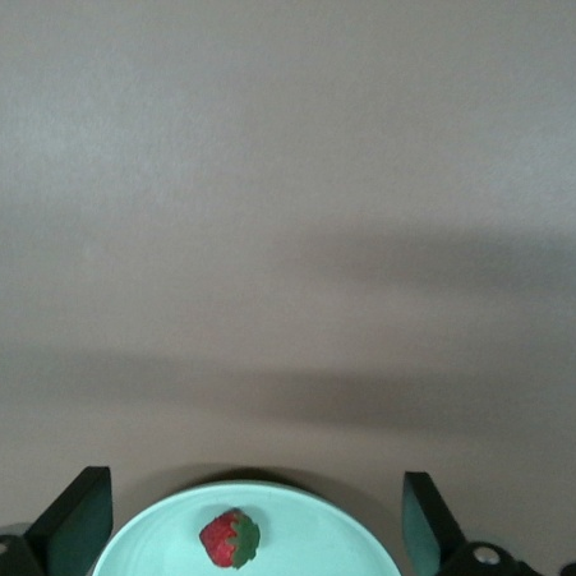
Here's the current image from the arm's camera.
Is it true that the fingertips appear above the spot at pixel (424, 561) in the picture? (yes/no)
Yes
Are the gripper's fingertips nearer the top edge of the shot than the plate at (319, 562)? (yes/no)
Yes
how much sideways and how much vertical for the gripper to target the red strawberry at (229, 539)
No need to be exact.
Left 2 centimeters, down 8 centimeters
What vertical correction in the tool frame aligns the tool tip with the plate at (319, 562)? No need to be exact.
Down 11 centimeters
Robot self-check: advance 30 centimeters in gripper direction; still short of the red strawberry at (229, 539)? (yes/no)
No
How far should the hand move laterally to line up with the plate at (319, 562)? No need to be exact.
Right 3 centimeters
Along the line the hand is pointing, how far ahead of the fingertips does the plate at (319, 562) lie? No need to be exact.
14 centimeters
